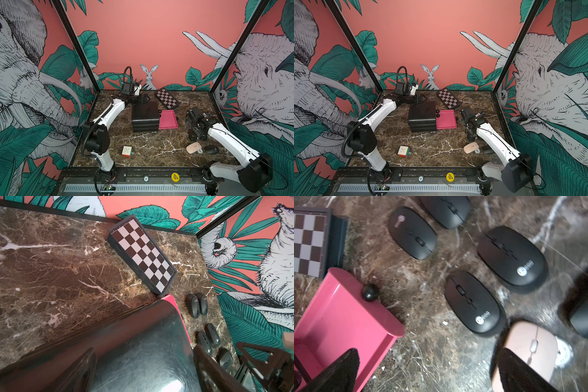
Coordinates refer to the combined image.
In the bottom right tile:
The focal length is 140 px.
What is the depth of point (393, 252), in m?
0.265
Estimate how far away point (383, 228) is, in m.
0.272
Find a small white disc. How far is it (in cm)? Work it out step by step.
Position in the image: (563, 353)
Opposite edges: (564, 339), (564, 367)
Size in pixels = 367 - 339 = 28 px
True size: about 3.6 cm
Distance = focal length * true size / size in pixels = 140 * 3.6 / 28 = 18.0 cm
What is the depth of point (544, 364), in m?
0.180
